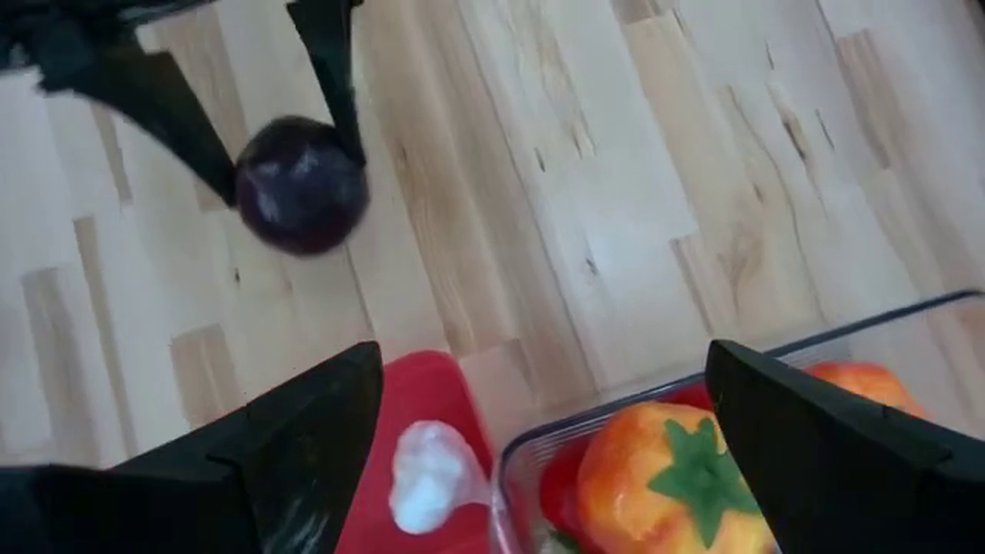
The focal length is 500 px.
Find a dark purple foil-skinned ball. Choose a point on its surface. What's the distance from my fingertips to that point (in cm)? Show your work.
Where the fingertips would meet: at (547, 367), depth ≈ 10.9 cm
Dark purple foil-skinned ball: at (302, 191), depth ≈ 22.3 cm
Forward = object depth - fingertip depth = 22.3 - 10.9 = 11.4 cm
Right of the fingertips ≈ -9.8 cm
Down from the fingertips ≈ -5.9 cm
Total distance = sqrt(forward^2 + right^2 + down^2) = sqrt(11.4^2 + (-9.8)^2 + (-5.9)^2) = 16.1 cm
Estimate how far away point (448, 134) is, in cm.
33.6
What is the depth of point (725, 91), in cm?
33.0
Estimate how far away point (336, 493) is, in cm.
8.3
